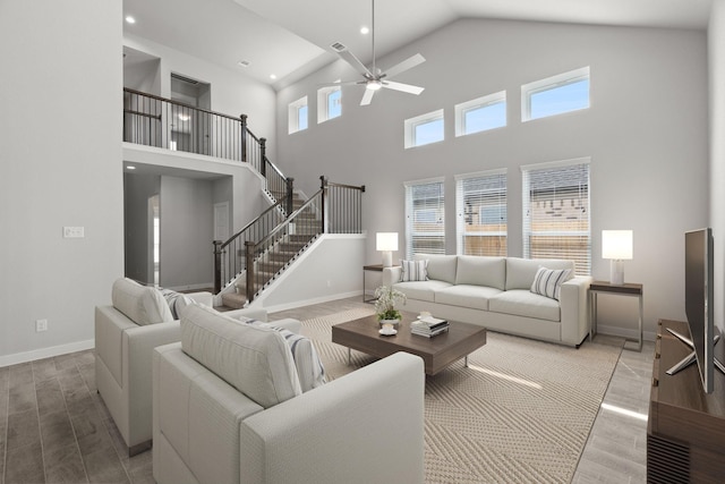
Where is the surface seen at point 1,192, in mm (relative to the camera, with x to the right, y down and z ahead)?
(-3624, -501, 3459)

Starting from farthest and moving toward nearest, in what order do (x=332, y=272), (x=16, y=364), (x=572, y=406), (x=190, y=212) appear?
(x=190, y=212)
(x=332, y=272)
(x=16, y=364)
(x=572, y=406)

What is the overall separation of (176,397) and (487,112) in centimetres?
580

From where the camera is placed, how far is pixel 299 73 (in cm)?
870

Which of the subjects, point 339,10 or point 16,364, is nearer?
point 16,364

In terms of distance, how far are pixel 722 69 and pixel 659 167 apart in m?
1.71

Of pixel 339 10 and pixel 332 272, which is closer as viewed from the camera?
pixel 339 10

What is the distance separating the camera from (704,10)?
3336 millimetres

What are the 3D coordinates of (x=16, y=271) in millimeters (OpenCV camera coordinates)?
(-3558, 303, 3541)

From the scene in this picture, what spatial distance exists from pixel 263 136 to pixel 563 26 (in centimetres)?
720

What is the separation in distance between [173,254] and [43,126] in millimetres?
4643

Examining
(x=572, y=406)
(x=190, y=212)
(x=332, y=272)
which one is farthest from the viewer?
(x=190, y=212)

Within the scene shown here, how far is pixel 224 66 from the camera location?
8.58m

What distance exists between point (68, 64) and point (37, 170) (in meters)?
1.26

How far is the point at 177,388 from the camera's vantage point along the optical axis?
1473mm

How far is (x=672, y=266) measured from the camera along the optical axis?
3994mm

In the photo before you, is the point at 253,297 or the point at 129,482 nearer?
the point at 129,482

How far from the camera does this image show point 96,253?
405cm

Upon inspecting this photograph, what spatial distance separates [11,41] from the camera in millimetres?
3523

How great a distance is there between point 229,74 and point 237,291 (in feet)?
19.1

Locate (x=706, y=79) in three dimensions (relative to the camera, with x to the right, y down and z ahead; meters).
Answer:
(3.71, -1.75, 3.72)

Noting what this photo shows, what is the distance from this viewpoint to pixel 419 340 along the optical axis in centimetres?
304

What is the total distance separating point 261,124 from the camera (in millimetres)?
9305
